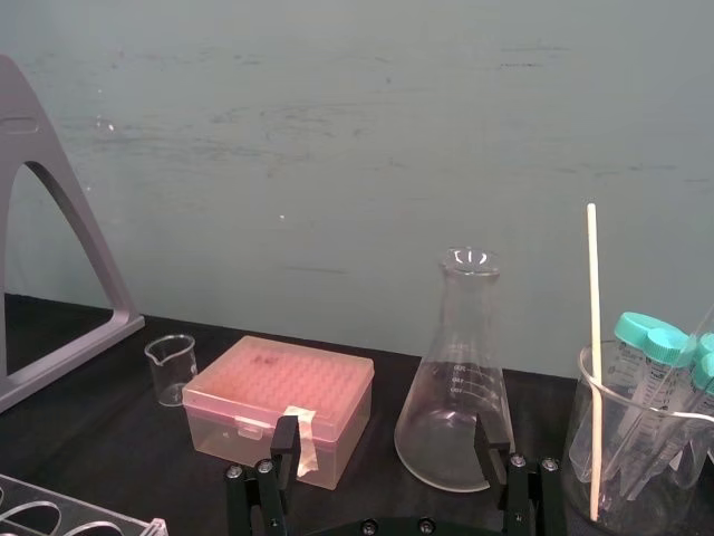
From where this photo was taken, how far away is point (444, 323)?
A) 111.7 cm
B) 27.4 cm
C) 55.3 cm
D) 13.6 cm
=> B)
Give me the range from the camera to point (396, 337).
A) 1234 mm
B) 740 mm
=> B)
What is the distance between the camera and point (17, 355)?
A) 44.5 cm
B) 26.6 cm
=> A)
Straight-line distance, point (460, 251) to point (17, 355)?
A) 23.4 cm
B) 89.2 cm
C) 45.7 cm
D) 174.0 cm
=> C)
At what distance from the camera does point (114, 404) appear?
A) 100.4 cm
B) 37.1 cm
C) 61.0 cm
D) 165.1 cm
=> B)
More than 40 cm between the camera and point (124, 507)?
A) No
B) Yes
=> A)
